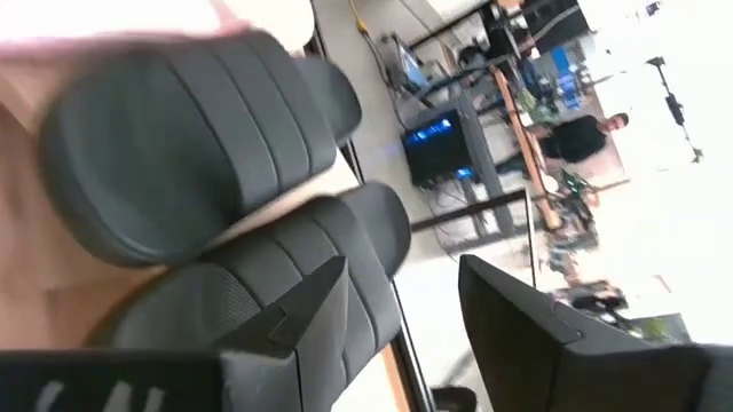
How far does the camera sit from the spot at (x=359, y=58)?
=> Looks like 2795 millimeters.
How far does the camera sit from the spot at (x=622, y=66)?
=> Looks like 3297 millimeters.
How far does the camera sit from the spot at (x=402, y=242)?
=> Looks like 326 millimeters.
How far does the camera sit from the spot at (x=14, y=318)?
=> Looks like 157 millimeters.
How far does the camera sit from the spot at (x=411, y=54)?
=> Looks like 3421 millimeters.
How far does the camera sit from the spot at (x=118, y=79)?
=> Looks like 155 millimeters.
